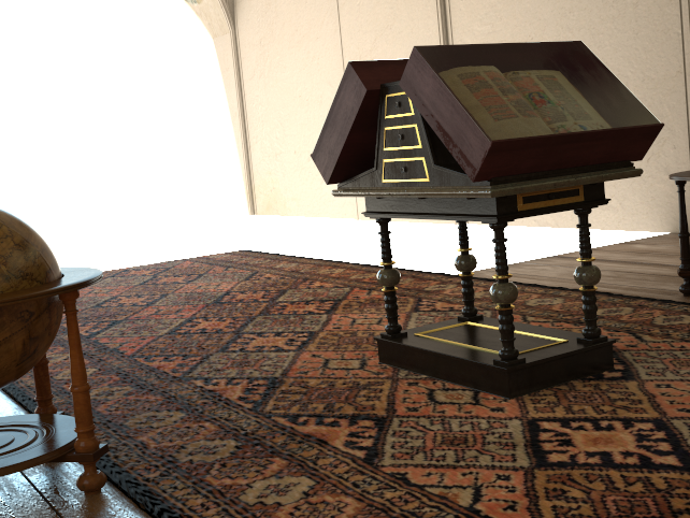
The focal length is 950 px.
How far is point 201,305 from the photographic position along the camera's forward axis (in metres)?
9.42

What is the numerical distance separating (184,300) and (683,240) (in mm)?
4962

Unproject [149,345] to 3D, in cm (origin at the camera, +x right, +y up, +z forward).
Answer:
(-155, -68, 767)

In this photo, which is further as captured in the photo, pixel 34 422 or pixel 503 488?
pixel 34 422

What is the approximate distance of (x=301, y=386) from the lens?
233 inches

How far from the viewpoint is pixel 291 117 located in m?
19.8

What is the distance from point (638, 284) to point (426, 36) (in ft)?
26.1

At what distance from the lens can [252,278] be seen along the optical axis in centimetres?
1101

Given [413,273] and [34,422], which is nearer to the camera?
[34,422]

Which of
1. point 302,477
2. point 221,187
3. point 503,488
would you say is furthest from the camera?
point 221,187

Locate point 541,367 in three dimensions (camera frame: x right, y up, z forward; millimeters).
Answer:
(1087, -597, 5270)

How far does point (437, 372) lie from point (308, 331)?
2.03 metres

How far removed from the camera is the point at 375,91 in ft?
18.4

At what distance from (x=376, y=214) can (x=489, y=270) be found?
4.23 m

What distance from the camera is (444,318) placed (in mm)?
7553

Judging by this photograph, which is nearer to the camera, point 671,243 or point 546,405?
point 546,405

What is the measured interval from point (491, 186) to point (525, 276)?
4675 mm

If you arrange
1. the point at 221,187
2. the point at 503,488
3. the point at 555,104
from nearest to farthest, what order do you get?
the point at 503,488
the point at 555,104
the point at 221,187

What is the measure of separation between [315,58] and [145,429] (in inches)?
556

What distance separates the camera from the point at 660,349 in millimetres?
5890

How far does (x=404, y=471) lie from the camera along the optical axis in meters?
4.24

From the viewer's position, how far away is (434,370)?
5.75m

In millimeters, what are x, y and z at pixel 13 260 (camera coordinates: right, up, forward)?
(-1456, -5, 4249)
